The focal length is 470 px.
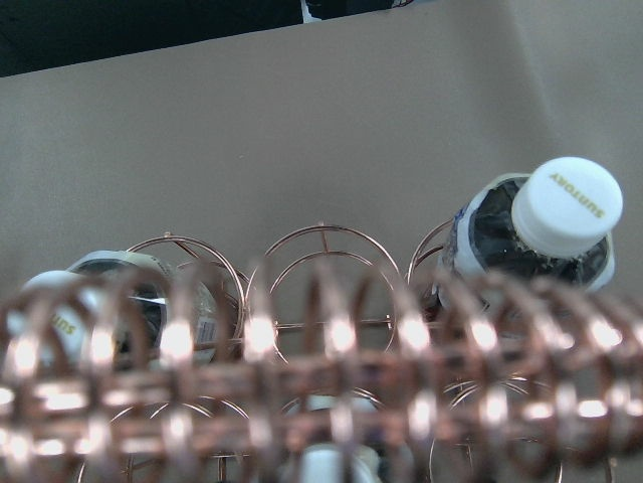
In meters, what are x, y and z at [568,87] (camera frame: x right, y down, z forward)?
(0.212, -0.135, 0.401)

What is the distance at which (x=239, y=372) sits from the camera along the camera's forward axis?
0.122 metres

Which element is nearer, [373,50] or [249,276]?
[249,276]

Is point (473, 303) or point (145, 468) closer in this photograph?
point (473, 303)

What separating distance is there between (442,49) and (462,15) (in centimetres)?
4.2

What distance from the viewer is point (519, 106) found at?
1.309 feet

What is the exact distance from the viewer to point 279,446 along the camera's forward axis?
0.389 feet

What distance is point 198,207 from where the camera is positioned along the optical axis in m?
0.390

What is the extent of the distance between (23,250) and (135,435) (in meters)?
0.333

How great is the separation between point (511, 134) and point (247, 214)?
0.758ft

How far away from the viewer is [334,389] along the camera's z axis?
0.450 feet

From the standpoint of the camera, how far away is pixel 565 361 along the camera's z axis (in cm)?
15.5

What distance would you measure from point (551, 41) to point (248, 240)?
32.0 cm

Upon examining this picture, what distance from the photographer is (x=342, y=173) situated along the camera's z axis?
15.40 inches

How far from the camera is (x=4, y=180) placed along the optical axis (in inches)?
16.08

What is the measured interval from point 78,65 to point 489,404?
45.9 centimetres

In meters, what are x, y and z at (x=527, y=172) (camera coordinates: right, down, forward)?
(0.168, -0.058, 0.382)

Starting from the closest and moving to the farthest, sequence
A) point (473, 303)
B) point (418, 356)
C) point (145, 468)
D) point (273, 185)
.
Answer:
1. point (418, 356)
2. point (473, 303)
3. point (145, 468)
4. point (273, 185)

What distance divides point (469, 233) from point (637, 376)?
0.076 m

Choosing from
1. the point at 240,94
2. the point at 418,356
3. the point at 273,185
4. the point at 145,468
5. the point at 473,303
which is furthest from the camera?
the point at 240,94

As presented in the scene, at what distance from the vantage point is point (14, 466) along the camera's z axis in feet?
0.378

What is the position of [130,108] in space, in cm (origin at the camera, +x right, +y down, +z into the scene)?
(-17.3, -12.3, 42.1)

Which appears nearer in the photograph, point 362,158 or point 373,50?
point 362,158
